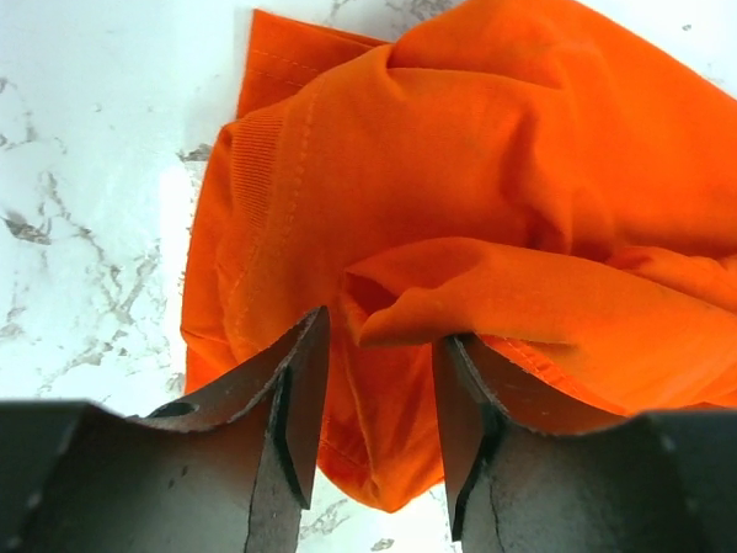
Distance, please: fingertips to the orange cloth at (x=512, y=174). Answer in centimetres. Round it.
6
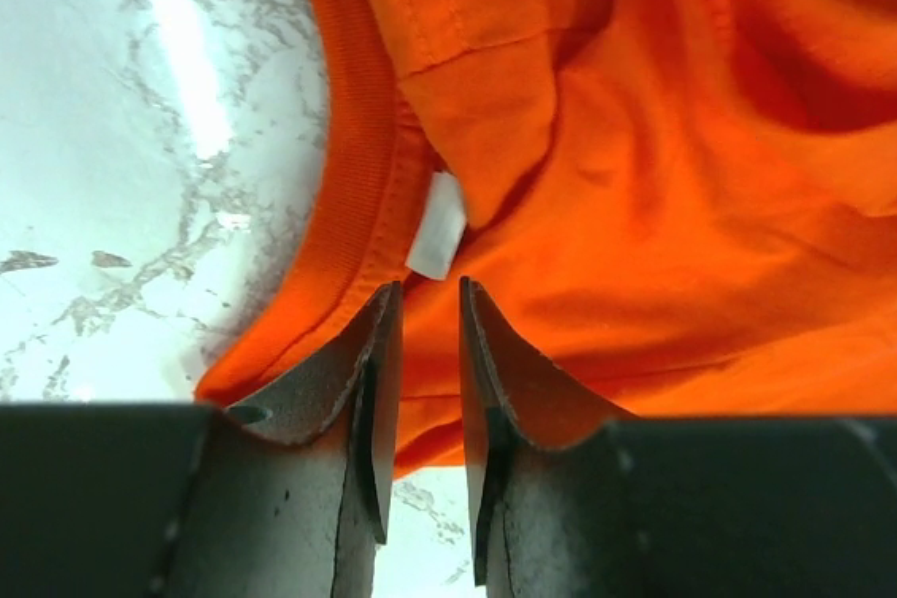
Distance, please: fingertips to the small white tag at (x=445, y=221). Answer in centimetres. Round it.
2
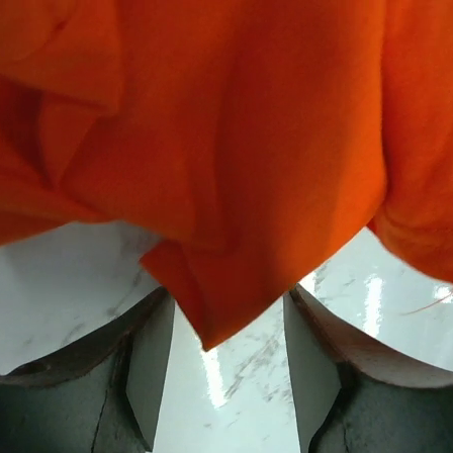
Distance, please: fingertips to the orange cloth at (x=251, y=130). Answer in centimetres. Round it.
7
